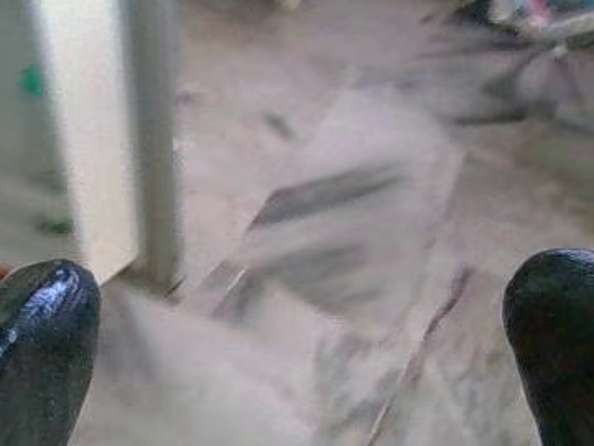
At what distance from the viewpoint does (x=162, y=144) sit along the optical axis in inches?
25.15

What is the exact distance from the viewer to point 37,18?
19.52 inches

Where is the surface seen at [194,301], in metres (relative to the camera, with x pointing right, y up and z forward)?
(-0.165, -0.127, 1.058)

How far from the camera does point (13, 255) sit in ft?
2.35

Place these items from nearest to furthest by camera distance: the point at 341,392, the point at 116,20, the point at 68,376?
1. the point at 68,376
2. the point at 116,20
3. the point at 341,392

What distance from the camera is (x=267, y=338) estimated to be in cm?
102.3

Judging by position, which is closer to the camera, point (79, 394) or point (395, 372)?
point (79, 394)

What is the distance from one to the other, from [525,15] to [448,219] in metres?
0.56

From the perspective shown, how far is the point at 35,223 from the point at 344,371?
520 millimetres

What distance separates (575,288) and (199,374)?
912 mm

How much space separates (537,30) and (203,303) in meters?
0.95

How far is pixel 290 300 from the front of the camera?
3.562 feet

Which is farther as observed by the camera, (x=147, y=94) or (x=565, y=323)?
(x=147, y=94)

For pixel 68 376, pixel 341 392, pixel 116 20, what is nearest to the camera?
pixel 68 376

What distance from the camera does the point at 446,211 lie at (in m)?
1.30

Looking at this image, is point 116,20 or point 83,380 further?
point 116,20

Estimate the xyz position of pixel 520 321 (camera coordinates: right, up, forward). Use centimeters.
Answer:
(3.3, -1.5, 10.0)

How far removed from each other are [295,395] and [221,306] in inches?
7.69

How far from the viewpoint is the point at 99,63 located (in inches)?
21.90

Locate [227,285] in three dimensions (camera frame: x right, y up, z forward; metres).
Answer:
(-0.115, -0.104, 1.094)

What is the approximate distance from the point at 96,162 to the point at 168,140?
0.236 feet

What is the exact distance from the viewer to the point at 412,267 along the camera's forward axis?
3.856 ft

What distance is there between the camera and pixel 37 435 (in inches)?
2.90
